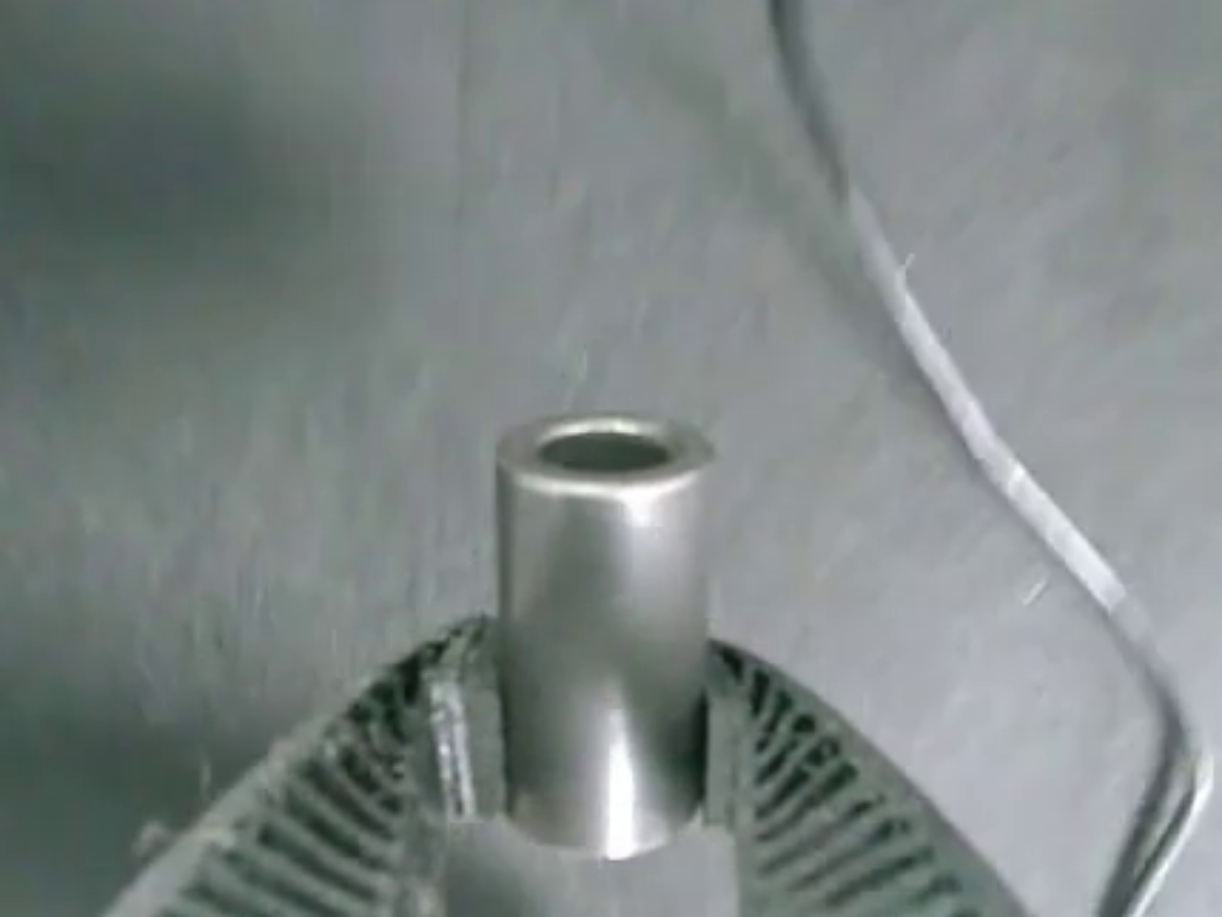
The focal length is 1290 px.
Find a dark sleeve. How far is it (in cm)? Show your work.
Location: (608, 565)
Edge pixels: (592, 855), (606, 416)
Apparent span = sqrt((606 - 592)**2 + (855 - 416)**2) = 439 px
Physical span ~ 4.1 cm
Distance = focal length * physical span / apparent span = 1290 * 4.1 / 439 = 12.0 cm
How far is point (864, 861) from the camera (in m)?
0.10
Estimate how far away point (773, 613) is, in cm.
21.9
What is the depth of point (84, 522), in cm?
21.2
